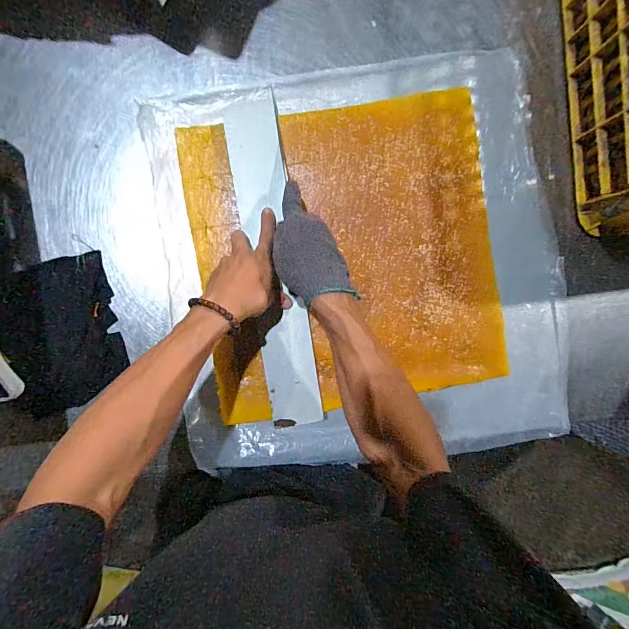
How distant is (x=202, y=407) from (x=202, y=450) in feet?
0.20

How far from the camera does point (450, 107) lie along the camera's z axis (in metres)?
0.51

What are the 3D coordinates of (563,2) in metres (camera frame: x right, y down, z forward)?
(0.375, -0.471, 0.541)

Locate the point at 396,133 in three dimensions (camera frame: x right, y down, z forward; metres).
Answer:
(0.115, -0.256, 0.508)

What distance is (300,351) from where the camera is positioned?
0.50m

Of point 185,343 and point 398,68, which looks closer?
point 185,343

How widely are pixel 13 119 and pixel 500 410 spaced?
2.720ft

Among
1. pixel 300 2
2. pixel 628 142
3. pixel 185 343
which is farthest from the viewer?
pixel 300 2

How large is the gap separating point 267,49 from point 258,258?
336mm

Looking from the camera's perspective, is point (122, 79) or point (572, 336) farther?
point (572, 336)

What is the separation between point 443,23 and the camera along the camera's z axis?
544 mm

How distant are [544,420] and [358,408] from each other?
1.243 feet

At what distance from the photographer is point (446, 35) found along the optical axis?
54.5 cm

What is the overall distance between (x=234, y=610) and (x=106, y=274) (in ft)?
1.50

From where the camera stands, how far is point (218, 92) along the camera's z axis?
1.695 feet

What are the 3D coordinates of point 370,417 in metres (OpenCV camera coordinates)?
(0.057, 0.105, 0.364)

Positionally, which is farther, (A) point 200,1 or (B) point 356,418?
(A) point 200,1

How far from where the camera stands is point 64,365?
52.1 centimetres

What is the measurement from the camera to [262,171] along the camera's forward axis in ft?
1.60

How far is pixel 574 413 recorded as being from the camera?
0.56m

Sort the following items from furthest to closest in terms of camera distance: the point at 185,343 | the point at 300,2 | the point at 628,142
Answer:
the point at 300,2 > the point at 628,142 > the point at 185,343

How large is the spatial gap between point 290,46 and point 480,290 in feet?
1.50

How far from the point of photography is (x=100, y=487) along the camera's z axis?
0.29m
